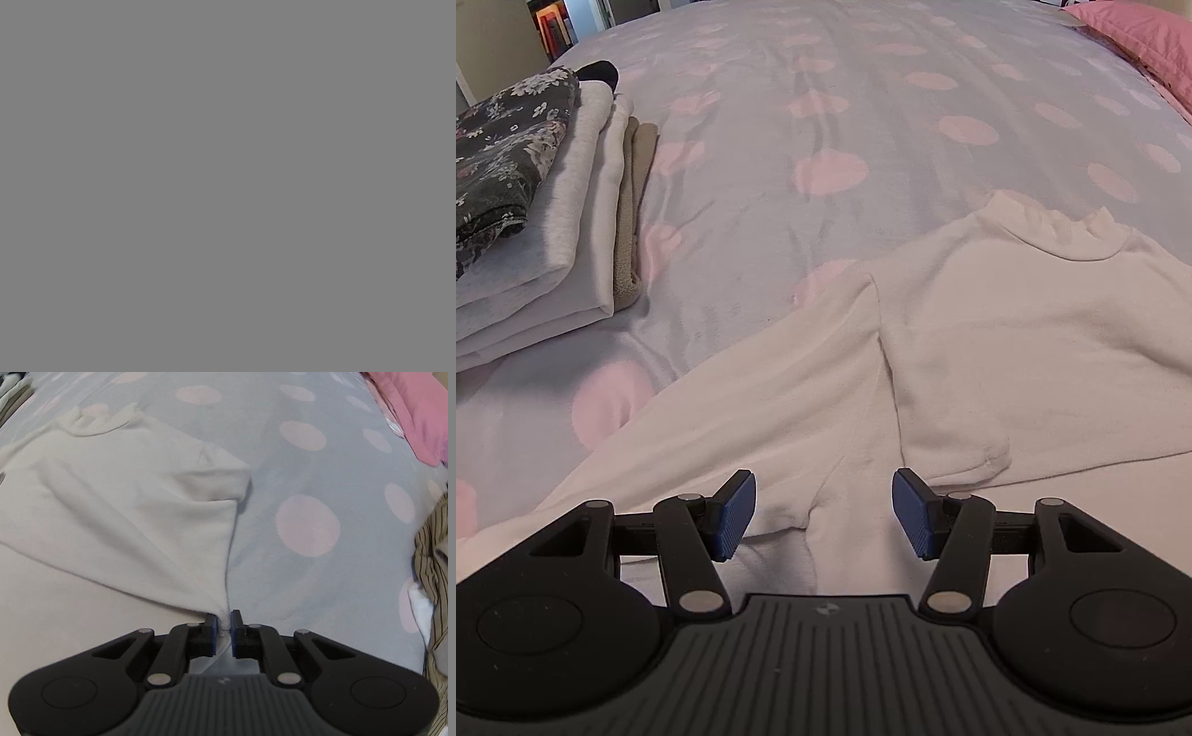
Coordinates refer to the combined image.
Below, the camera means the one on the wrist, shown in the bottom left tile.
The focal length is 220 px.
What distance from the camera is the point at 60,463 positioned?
0.194 metres

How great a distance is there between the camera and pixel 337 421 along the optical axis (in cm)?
29.9

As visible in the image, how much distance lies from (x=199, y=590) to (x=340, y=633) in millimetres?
133

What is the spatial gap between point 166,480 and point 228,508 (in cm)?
6.2

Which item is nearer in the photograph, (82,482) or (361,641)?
(361,641)

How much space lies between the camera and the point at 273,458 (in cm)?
23.8

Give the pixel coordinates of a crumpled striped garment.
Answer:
[438,570]

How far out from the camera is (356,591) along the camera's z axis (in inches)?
7.44

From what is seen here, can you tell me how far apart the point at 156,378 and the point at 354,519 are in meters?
0.408

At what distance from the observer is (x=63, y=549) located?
0.569 ft

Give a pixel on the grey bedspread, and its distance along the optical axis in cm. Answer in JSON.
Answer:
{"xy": [305, 517], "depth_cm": 21.2}

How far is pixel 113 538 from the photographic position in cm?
17.3

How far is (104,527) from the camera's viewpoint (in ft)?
0.574

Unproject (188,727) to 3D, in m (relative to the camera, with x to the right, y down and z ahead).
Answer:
(-0.008, 0.038, 0.038)

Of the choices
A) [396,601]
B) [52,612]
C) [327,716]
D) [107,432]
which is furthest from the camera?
[107,432]

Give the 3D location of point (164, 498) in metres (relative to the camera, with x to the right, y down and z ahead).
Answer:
(-0.050, -0.048, 0.180)

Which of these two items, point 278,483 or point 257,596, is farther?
point 278,483

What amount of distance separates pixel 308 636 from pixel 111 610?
5.85 inches

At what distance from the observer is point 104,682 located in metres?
0.049
